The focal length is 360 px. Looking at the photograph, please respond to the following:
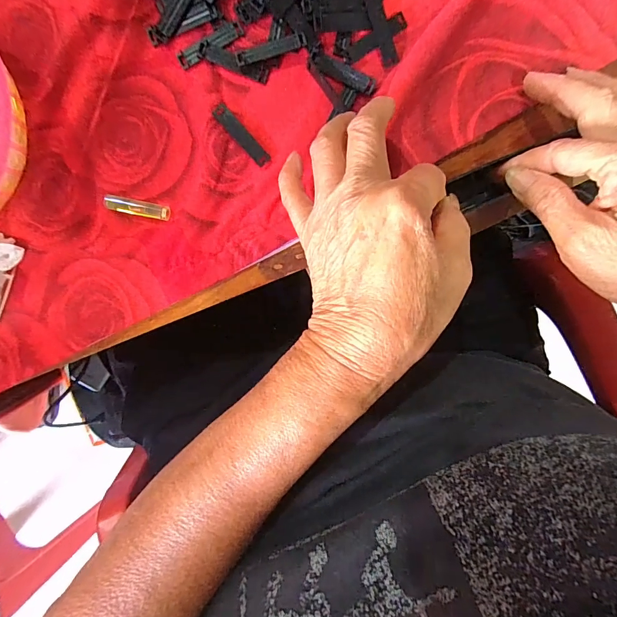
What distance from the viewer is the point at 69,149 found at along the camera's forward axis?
0.773 ft

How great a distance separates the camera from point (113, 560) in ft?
0.584

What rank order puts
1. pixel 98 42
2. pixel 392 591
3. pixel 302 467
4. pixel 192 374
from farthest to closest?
pixel 192 374
pixel 98 42
pixel 302 467
pixel 392 591

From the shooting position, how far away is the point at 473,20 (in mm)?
239

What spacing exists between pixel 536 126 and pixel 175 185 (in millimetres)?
257

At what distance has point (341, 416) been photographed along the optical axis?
0.175 meters

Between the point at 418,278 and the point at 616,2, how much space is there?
254mm

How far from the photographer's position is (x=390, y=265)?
172 millimetres

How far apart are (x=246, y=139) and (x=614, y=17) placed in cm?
25.9

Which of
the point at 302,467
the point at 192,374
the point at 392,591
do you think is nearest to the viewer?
the point at 392,591

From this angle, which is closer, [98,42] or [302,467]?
[302,467]

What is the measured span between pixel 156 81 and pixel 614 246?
288 millimetres

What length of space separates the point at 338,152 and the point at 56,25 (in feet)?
0.656

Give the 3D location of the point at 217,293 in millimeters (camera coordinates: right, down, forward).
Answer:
(-65, -11, 260)

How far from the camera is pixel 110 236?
0.818 feet

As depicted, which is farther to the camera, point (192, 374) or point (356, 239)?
point (192, 374)

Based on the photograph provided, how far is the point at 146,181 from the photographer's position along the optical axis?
9.71 inches

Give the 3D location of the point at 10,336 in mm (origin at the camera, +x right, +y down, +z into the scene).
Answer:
(-205, 19, 249)

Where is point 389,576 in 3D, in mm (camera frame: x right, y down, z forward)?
(35, 117, 158)

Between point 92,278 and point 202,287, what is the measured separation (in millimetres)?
75

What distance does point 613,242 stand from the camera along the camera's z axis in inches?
7.31

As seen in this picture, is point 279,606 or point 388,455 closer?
point 279,606

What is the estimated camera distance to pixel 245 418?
0.615ft
